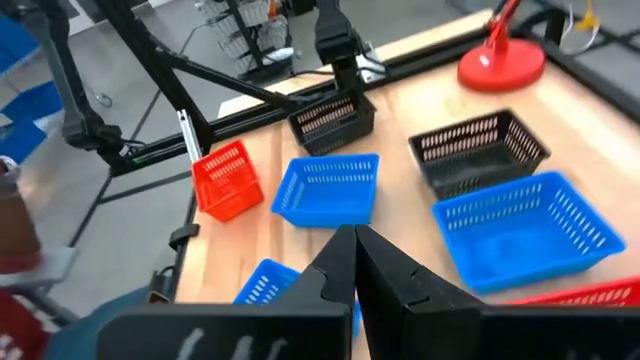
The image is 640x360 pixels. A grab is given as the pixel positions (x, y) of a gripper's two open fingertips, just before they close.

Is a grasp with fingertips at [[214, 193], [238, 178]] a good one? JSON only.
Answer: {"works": false, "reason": "misses"}

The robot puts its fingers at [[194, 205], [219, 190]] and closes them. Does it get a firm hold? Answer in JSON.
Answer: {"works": true}

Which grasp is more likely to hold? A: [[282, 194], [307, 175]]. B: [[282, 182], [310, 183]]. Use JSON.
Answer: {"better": "B", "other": "off_balance"}

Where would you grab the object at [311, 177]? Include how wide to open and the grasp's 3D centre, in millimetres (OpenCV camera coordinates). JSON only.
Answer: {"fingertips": [[360, 208], [389, 215]], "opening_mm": 45, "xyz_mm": [74, 43, 463]}

